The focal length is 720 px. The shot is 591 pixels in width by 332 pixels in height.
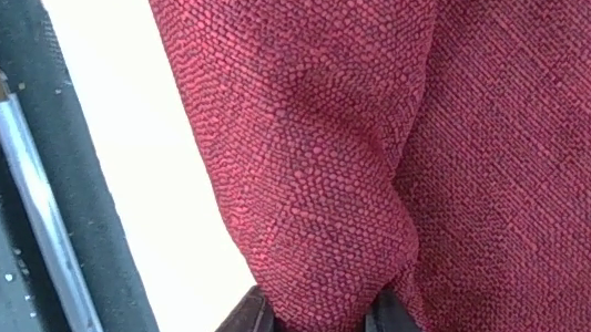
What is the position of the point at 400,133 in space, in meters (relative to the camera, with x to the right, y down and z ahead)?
(0.020, -0.006, 0.132)

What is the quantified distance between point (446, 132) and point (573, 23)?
1.17 inches

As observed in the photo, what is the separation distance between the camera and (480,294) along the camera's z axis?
5.54 inches

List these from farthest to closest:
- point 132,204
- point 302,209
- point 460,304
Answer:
1. point 132,204
2. point 460,304
3. point 302,209

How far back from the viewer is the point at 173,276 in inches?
7.02

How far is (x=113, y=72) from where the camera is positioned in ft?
0.568

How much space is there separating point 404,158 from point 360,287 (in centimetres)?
3.1

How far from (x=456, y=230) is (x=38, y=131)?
5.08 inches

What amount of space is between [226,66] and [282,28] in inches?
0.43

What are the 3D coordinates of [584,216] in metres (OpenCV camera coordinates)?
(0.054, 0.009, 0.131)

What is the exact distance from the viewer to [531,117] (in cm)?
13.1

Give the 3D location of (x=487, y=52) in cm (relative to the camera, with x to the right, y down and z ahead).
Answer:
(3.5, -2.1, 13.2)

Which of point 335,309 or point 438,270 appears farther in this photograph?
point 438,270

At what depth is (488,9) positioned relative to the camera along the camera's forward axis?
13.1 cm

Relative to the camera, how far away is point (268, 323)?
12.3 cm

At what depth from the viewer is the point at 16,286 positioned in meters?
0.203

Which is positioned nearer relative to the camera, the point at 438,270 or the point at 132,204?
the point at 438,270

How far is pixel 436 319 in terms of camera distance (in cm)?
14.5

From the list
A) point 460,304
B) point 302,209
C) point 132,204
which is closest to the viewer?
point 302,209

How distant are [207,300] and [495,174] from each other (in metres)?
0.079

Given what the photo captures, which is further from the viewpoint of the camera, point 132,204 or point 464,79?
point 132,204

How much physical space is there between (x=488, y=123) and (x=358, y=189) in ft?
0.103

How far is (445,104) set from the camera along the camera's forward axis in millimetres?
137
